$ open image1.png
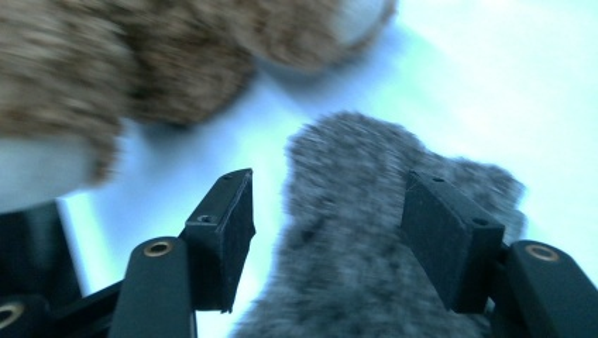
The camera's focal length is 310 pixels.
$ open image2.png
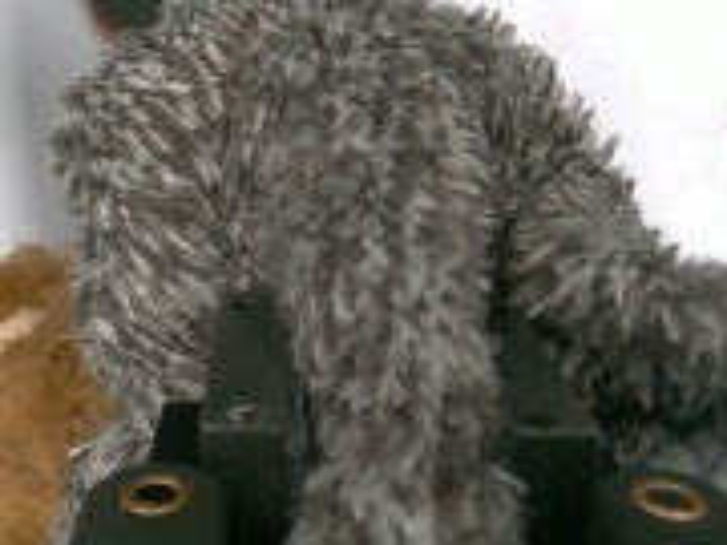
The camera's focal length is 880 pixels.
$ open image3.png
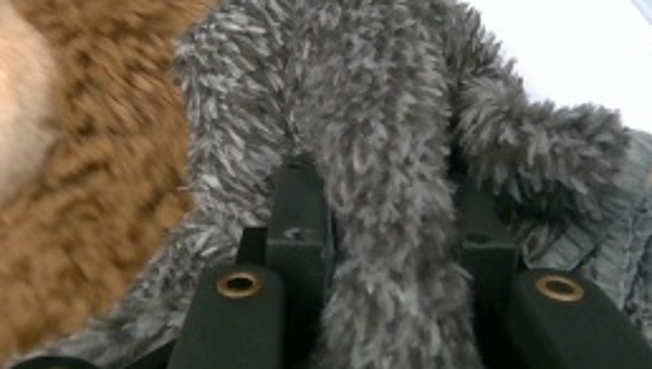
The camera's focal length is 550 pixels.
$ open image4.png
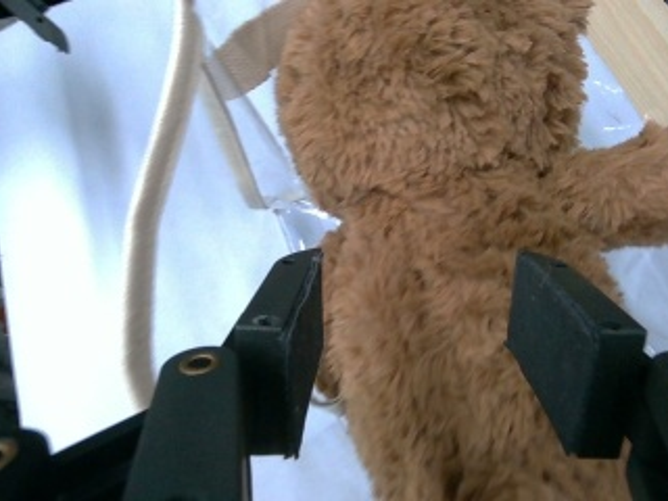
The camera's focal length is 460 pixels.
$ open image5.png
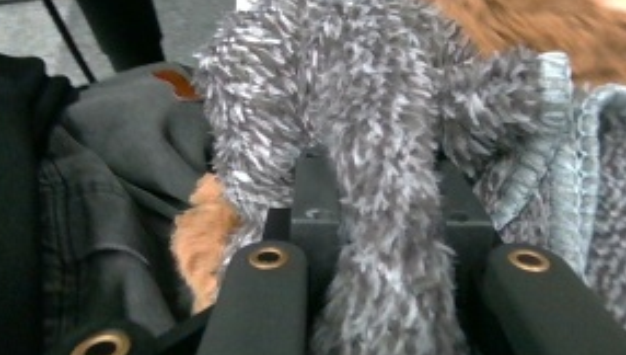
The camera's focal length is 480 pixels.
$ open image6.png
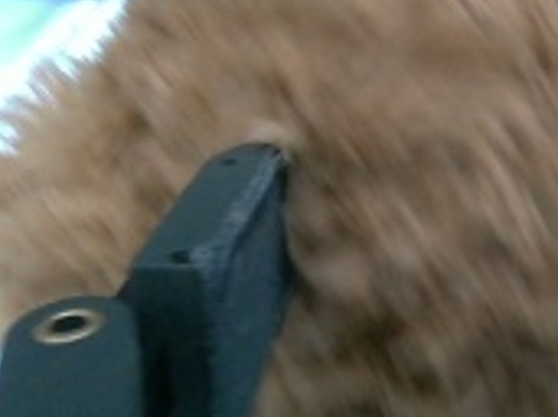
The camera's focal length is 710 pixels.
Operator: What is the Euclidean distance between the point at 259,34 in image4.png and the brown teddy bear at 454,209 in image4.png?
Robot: 5 inches
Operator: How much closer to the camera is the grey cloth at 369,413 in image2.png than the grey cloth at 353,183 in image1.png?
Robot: 3 inches
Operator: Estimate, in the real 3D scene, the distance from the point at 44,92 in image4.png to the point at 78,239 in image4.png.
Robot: 6 inches
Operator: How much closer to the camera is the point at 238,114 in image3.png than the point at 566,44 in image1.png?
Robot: 3 inches
